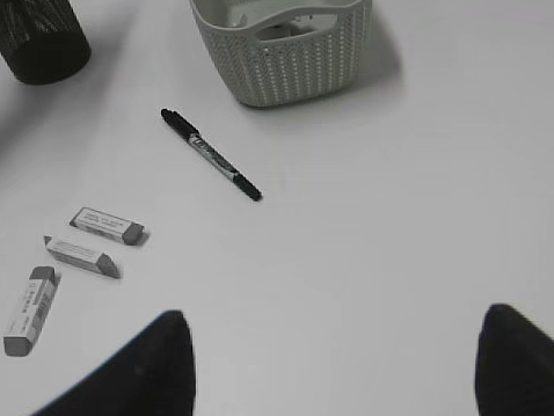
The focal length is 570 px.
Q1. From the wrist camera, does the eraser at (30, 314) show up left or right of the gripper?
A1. left

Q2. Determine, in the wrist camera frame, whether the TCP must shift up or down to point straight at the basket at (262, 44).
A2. up

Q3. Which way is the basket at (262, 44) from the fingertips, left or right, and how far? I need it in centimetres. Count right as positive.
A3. -5.4

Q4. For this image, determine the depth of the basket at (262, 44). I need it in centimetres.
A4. 46.9

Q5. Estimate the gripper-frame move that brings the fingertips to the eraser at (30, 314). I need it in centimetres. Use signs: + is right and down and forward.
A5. -20.3, 13.8, 23.6

